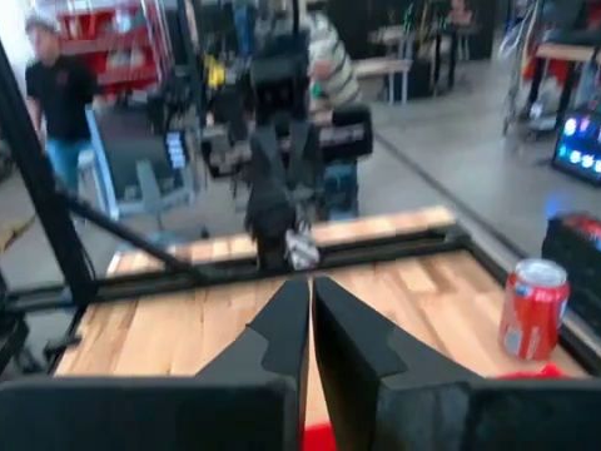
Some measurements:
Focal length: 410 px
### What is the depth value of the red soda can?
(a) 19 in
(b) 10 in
a

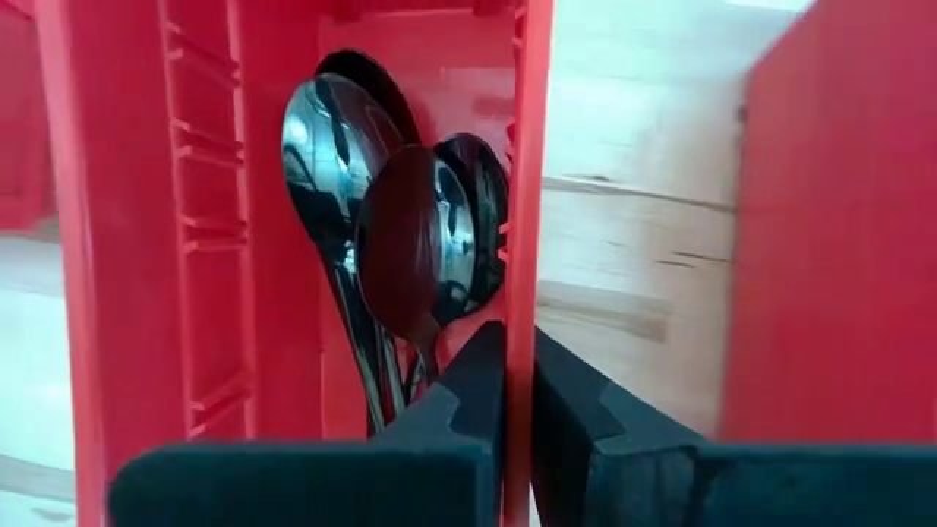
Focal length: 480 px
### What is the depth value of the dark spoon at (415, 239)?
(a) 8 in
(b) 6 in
b

